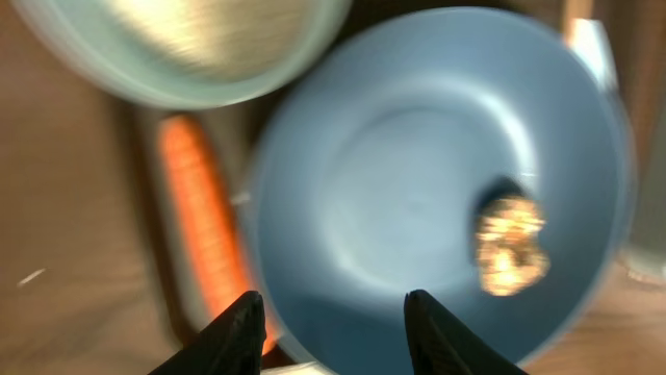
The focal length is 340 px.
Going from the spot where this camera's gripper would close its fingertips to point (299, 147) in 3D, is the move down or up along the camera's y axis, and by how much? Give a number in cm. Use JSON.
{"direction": "up", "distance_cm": 5.6}

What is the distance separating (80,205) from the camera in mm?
184

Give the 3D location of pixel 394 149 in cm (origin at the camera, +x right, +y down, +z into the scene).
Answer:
(3.5, -2.3, 20.0)

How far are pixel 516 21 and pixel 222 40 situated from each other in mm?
141

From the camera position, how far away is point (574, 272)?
7.97 inches

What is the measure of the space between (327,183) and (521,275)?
131mm

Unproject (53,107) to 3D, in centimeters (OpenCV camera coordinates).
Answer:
(-14.4, -4.1, 17.1)

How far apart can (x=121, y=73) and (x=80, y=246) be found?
0.365ft

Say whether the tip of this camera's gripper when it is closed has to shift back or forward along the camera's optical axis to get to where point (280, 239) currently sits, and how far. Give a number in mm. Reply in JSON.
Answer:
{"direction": "forward", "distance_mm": 92}

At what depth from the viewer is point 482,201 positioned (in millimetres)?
218

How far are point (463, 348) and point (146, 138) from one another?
180 millimetres

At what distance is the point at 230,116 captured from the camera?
18.4cm

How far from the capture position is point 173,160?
0.550 ft

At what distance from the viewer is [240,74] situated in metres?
0.17

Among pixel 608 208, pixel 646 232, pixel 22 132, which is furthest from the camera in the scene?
pixel 646 232

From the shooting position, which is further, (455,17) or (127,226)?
(127,226)

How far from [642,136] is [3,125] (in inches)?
15.20

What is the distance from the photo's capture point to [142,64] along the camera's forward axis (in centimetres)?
15.4

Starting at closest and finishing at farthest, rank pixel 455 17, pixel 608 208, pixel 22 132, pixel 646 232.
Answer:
pixel 455 17
pixel 22 132
pixel 608 208
pixel 646 232

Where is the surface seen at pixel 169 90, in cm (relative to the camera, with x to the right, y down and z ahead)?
(-7.5, -4.4, 15.1)

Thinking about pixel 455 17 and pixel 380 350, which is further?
pixel 380 350

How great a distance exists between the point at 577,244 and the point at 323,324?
0.528ft

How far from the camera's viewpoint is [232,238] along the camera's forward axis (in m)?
0.18

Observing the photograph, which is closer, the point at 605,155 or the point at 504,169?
the point at 605,155

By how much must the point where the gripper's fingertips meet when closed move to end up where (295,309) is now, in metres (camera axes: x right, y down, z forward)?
(-0.021, 0.031, 0.085)

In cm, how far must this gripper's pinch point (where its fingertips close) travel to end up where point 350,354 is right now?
11.0

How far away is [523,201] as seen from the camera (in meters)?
0.21
